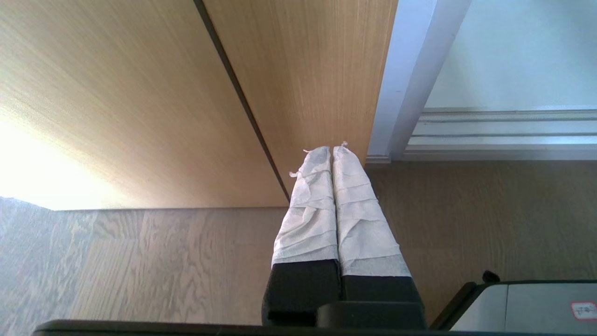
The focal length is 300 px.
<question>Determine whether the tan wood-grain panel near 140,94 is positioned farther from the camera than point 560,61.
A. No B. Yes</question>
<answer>A</answer>
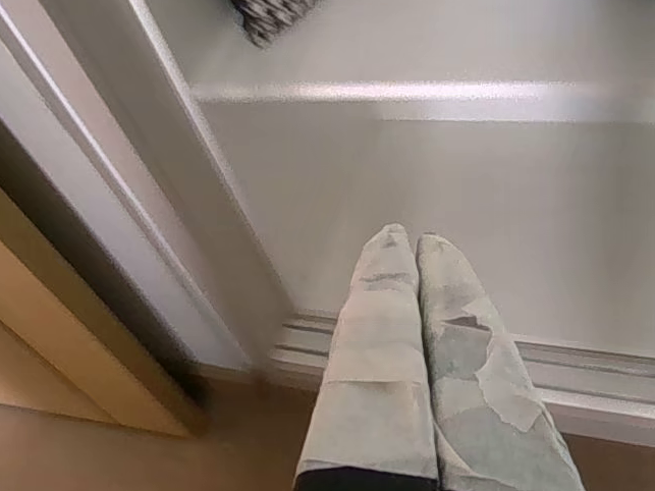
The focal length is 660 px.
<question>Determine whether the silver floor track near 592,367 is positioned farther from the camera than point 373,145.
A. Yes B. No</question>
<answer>B</answer>
